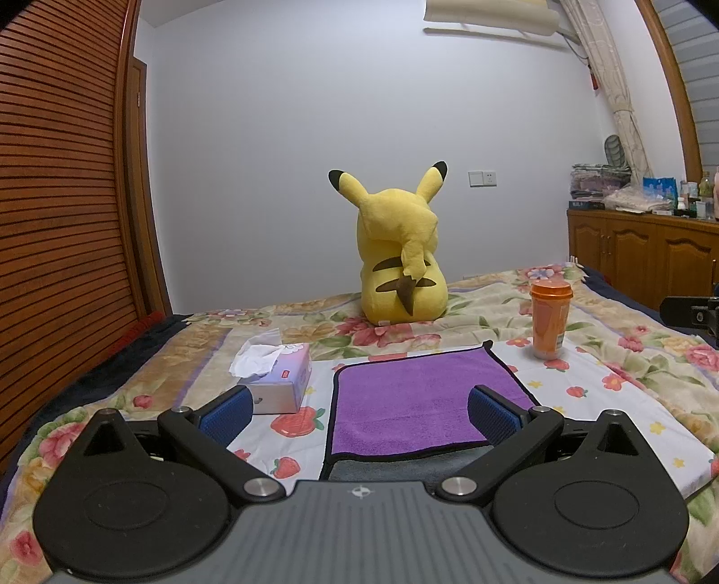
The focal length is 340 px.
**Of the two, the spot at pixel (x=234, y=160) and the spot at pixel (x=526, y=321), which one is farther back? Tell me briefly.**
The spot at pixel (x=234, y=160) is the farther one.

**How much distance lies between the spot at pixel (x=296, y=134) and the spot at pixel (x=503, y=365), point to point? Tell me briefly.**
~1.67 m

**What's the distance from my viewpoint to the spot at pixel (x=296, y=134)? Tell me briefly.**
The spot at pixel (x=296, y=134) sits about 1.65 m away.

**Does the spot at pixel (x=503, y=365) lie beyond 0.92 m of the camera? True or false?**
false

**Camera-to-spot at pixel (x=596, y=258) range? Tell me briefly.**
1.58 m.

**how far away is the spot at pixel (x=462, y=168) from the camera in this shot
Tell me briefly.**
1.74 m or so.

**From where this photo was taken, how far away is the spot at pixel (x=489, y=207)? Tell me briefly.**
I'd say 1.80 m.

